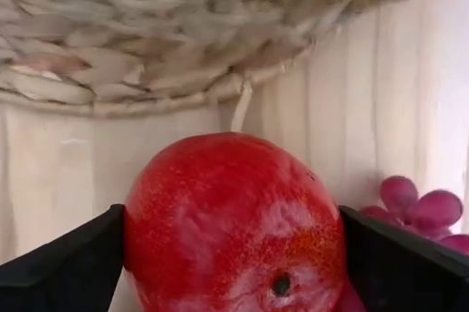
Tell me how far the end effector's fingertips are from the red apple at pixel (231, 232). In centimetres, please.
3.2
